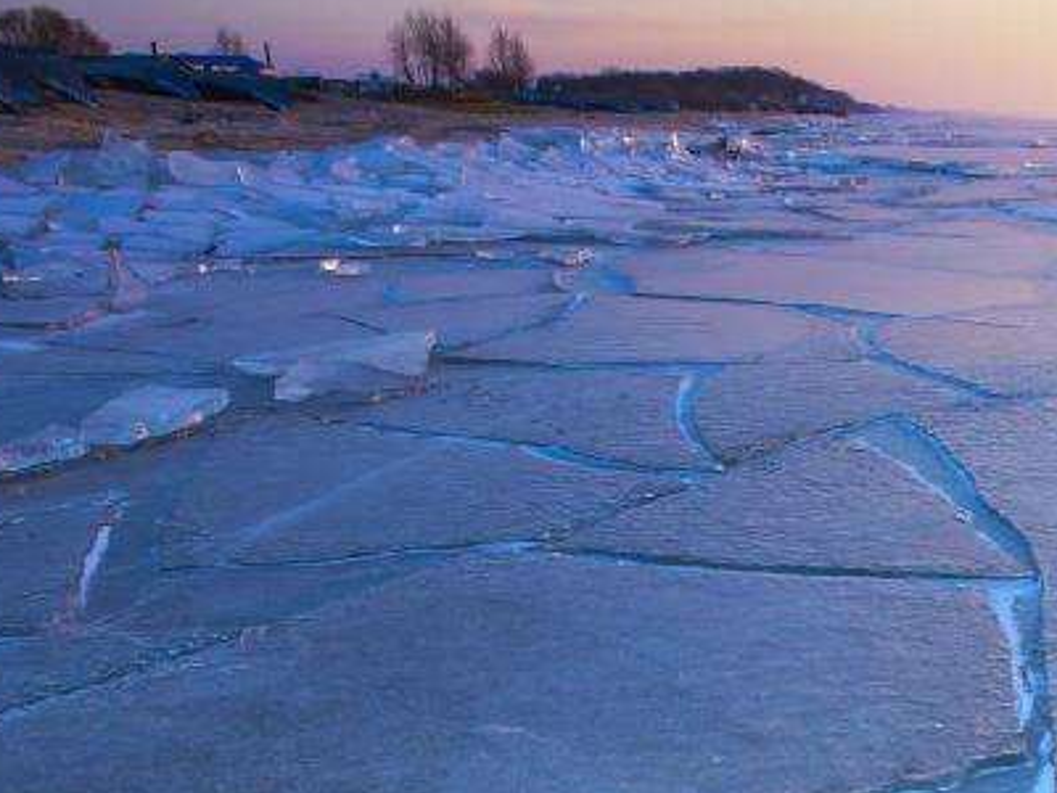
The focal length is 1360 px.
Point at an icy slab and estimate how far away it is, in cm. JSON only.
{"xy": [418, 759], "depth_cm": 206.1}
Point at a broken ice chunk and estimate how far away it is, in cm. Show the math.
Position in the image: (350, 352)
Endpoints: (236, 363), (434, 347)
Apparent span = √((434 - 236)² + (363 - 347)²) = 199 px
True span ≈ 62.4 cm
Distance from the camera = focal length × true span / apparent span = 1360 × 62.4 / 199 = 426.5 cm
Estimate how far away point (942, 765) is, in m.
2.04
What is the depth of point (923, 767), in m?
2.03
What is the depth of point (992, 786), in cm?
200.1
